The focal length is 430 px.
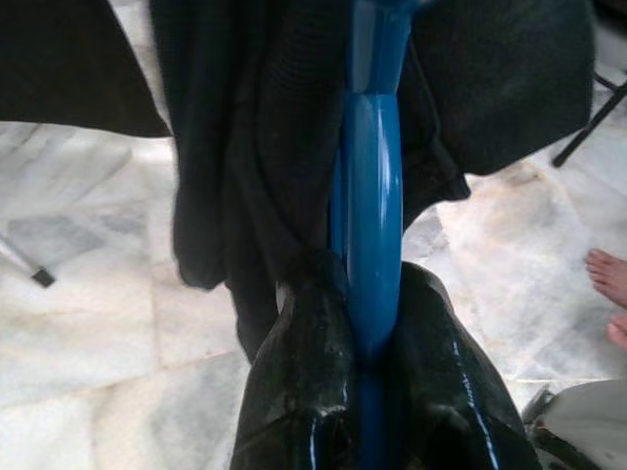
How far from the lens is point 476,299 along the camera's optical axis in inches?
35.02

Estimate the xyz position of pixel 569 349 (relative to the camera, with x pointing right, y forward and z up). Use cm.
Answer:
(51.9, 85.8, -23.3)

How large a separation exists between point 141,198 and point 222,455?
527mm

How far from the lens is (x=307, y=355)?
0.202 feet

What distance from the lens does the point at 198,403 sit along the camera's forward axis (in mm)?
742

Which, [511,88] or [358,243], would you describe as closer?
[358,243]

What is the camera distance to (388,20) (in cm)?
5.8

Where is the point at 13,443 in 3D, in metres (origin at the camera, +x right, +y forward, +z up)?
(-0.485, 0.701, -0.336)

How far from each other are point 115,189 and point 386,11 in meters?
0.958

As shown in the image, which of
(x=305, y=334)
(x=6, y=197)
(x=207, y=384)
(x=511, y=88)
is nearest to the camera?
(x=305, y=334)

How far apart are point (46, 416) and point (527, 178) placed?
43.62 inches

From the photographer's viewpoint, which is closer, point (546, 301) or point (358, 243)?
point (358, 243)

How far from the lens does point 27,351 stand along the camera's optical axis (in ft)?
2.504

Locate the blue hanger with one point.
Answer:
(371, 200)

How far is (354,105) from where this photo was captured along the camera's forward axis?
68mm

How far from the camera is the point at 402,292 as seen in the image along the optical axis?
0.240ft

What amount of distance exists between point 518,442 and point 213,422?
29.94 inches

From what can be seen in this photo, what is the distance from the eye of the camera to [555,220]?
987mm
